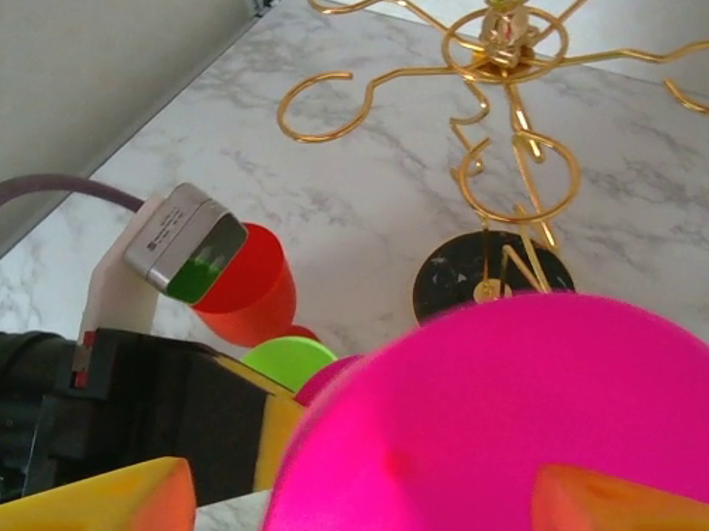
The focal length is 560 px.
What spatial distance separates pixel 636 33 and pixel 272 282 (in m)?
0.525

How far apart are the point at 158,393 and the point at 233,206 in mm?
483

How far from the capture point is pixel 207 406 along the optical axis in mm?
205

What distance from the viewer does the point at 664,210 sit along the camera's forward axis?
0.568m

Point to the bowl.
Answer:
(515, 399)

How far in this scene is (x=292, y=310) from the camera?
45.2cm

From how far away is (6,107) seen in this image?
695mm

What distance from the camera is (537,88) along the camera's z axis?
0.695 m

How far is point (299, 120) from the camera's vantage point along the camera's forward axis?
0.736 metres

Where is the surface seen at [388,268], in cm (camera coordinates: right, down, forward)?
(3.6, 0.3, 58.6)

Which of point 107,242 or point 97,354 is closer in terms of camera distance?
point 97,354

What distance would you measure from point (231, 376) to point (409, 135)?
1.746 ft

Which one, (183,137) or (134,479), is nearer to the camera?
(134,479)

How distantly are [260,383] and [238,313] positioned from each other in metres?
0.178

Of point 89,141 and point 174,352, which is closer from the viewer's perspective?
point 174,352

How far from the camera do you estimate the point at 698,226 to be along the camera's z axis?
0.551 meters

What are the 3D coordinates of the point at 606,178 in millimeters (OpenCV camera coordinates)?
(275, -95, 601)

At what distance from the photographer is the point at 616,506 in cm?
7.3
